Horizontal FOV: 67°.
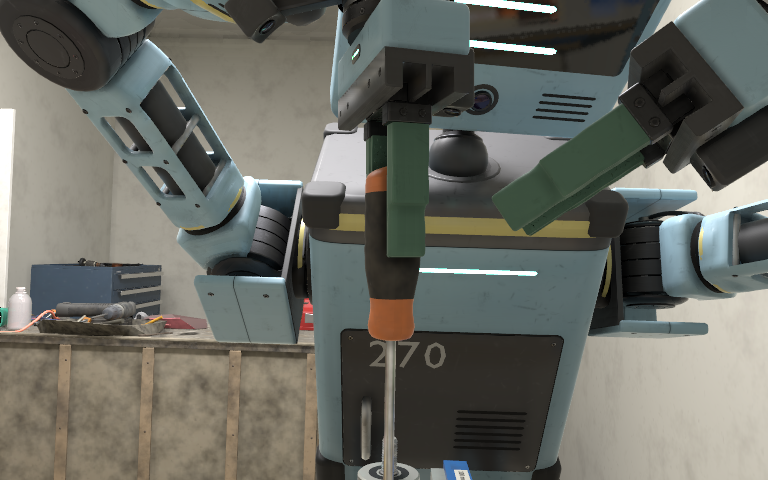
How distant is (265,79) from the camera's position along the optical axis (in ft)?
13.585

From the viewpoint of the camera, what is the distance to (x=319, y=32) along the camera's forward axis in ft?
13.075

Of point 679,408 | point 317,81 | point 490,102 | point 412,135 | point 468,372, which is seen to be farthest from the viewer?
point 317,81

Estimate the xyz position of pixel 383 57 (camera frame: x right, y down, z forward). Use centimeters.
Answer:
(0.0, -9.1, 28.9)

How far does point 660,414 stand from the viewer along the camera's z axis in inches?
71.63

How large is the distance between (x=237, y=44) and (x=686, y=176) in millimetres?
3352

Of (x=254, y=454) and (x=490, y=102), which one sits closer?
(x=490, y=102)

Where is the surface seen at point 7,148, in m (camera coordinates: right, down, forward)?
(-1.718, -0.418, 2.645)

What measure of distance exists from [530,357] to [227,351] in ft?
4.244

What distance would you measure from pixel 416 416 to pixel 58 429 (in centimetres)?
151.6

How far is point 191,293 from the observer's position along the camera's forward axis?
4.112 m

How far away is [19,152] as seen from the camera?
10.237ft

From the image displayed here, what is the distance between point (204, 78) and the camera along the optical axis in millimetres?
4151

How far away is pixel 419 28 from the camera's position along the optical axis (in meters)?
0.291

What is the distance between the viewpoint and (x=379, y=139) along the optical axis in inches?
14.07

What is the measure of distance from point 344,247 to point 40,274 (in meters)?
3.219

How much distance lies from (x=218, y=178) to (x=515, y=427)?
1.590 ft

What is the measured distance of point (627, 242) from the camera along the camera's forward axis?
71.0cm

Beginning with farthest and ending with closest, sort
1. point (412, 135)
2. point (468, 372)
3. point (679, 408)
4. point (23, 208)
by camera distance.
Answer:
point (23, 208)
point (679, 408)
point (468, 372)
point (412, 135)

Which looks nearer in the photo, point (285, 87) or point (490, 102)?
point (490, 102)

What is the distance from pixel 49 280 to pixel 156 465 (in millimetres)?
1920

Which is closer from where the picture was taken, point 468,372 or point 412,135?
point 412,135

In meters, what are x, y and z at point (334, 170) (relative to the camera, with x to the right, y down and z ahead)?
(-0.057, -0.080, 0.666)
